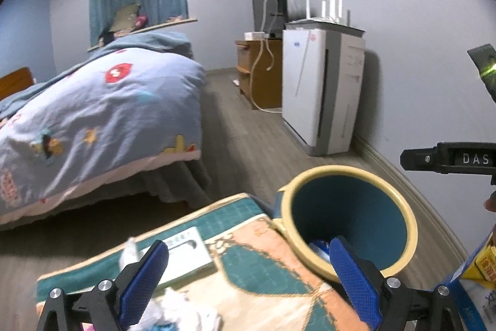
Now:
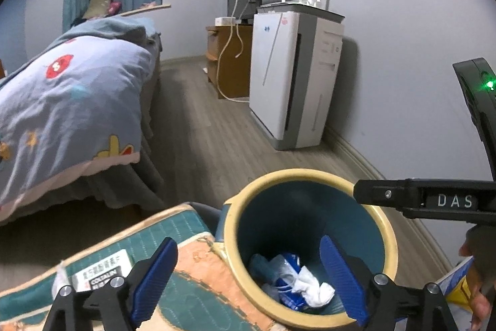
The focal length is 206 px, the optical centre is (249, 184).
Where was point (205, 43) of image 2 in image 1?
[234, 56]
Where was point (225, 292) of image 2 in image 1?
[283, 258]
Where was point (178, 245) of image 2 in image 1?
[241, 224]
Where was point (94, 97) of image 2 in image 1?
[161, 101]
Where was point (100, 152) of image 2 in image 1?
[166, 148]
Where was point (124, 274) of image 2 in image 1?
[195, 246]
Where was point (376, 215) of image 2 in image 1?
[398, 201]
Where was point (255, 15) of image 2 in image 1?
[284, 31]
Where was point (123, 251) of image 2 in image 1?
[193, 228]
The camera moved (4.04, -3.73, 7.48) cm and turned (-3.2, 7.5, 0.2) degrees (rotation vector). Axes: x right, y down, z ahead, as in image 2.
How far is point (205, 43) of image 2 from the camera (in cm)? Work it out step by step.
Same point in image 1: (234, 56)
Lens distortion: too large to triangulate
Depth by eye ~ 228.4 cm
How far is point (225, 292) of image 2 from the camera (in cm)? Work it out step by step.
Same point in image 1: (283, 258)
Lens distortion: too large to triangulate
Depth by eye ~ 22.6 cm
